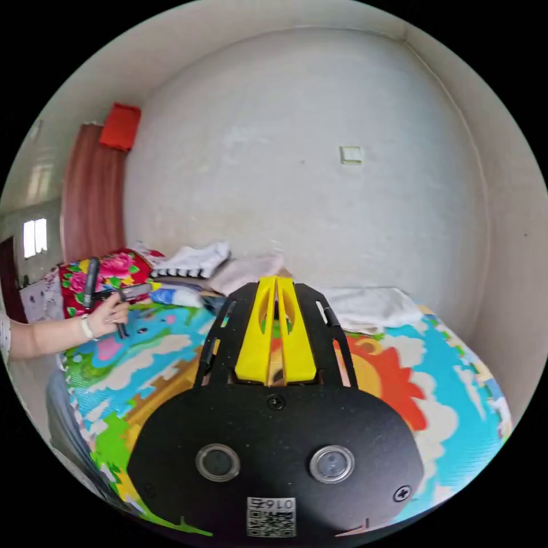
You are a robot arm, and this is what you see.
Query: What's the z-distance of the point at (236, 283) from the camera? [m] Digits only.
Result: 0.719
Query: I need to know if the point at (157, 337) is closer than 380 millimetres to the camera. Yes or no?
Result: No
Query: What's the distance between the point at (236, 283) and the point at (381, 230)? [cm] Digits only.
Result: 88.7
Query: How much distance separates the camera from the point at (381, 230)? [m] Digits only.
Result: 0.833
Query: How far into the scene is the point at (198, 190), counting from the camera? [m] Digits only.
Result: 1.068
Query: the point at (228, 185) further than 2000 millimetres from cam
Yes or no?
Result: No
